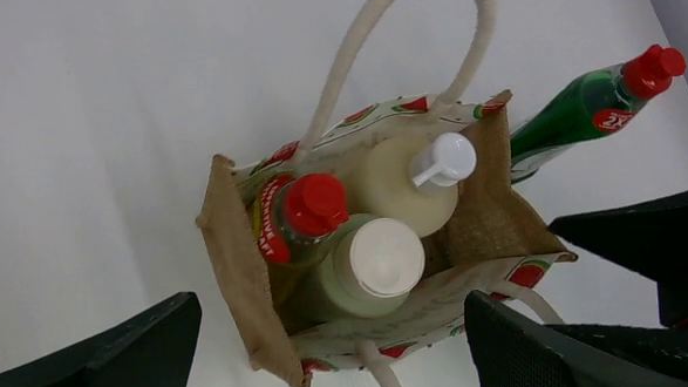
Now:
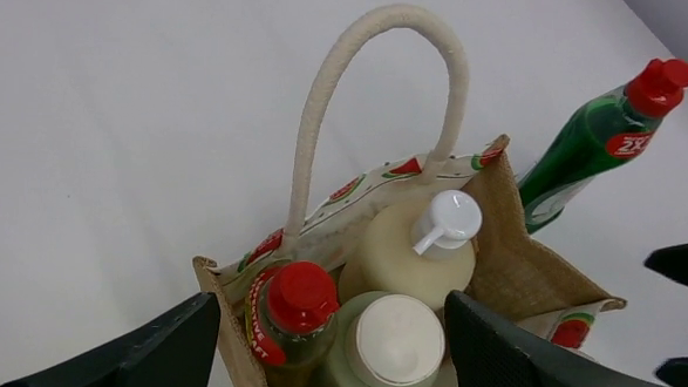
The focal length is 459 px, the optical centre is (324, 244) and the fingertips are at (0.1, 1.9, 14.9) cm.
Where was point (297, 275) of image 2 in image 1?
[317, 185]
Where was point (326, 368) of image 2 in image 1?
[314, 276]
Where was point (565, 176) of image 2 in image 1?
[550, 139]
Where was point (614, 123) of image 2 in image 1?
[605, 98]
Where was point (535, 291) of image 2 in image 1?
[502, 237]
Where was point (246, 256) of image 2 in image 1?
[262, 161]
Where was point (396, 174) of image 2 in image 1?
[405, 109]
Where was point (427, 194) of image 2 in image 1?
[425, 133]
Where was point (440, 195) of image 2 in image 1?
[443, 135]
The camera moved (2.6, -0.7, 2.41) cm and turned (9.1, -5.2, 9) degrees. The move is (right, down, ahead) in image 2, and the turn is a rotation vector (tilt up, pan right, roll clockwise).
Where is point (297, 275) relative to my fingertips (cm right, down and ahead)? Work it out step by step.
In image 1: (317, 185)
Lens distortion: small
With the camera's turn undone = (317, 185) rotated by (-9.1, 5.2, -9) degrees = (355, 256)
Disparity in x = 355 - 297 = 58 px
Pixels from centre = 355 - 324 = 31 px
Depth = (focal length × move right - pixels from centre × move ahead) / disparity = (459 × 2.6 - 31 × 2.41) / 58 = (1193.4 - 74.71) / 58 = 1118.69 / 58 = 19.3 cm
Right of the camera = (x - centre x) × depth / focal length = (297 - 324) × 19.3 / 459 = -1.1 cm
Down from the camera = (y - centre y) × depth / focal length = (275 - 244) × 19.3 / 459 = 1.3 cm
Offset = (right, down, depth) - fingertips = (-1.1, 1.3, 19.3) - (0.1, 1.9, 14.9) = (-1.2, -0.6, 4.4) cm
Between the fingers? no
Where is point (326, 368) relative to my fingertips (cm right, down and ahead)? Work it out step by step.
In image 1: (314, 276)
Lens distortion: small
With the camera's turn undone = (314, 276) rotated by (-9.1, 5.2, -9) degrees = (367, 349)
Disparity in x = 367 - 326 = 41 px
Pixels from centre = 367 - 324 = 43 px
Depth = (focal length × move right - pixels from centre × move ahead) / disparity = (459 × 2.6 - 43 × 2.41) / 41 = (1193.4 - 103.63) / 41 = 1089.77 / 41 = 26.6 cm
Right of the camera = (x - centre x) × depth / focal length = (326 - 324) × 26.6 / 459 = 0.1 cm
Down from the camera = (y - centre y) × depth / focal length = (368 - 244) × 26.6 / 459 = 7.2 cm
Offset = (right, down, depth) - fingertips = (0.1, 7.2, 26.6) - (0.1, 1.9, 14.9) = (0.0, 5.3, 11.7) cm
Between the fingers? no
